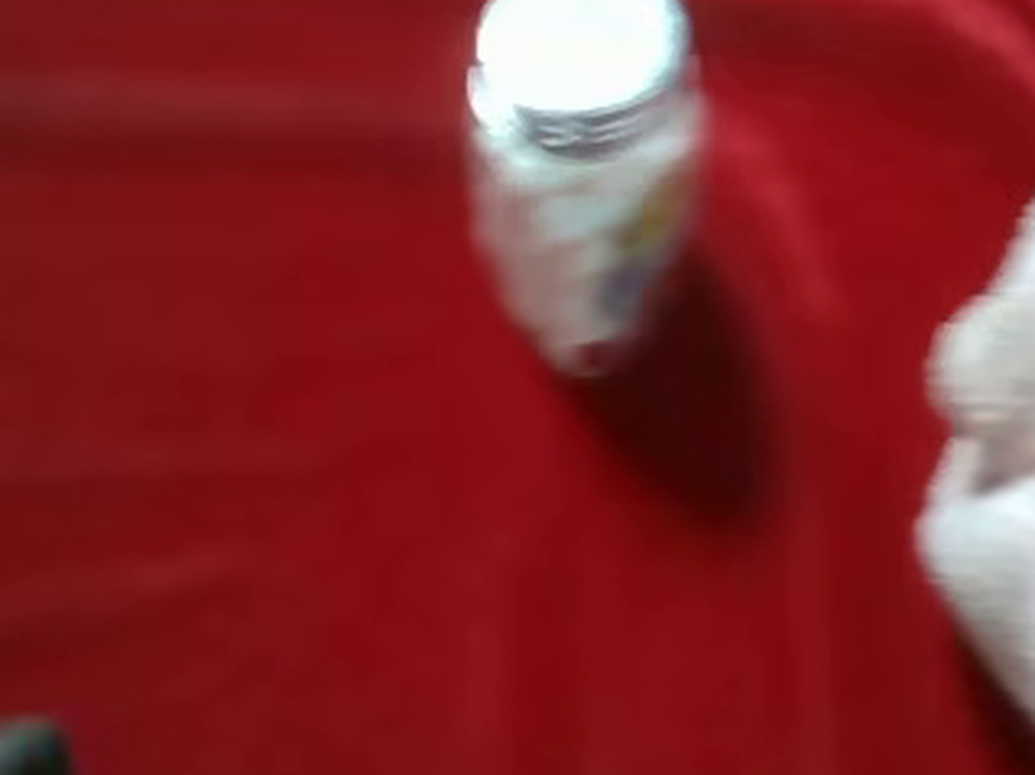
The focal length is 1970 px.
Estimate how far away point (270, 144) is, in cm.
40.4
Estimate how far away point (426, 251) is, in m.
0.396
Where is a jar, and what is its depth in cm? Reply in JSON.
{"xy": [585, 63], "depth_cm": 31.5}
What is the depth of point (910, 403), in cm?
38.7
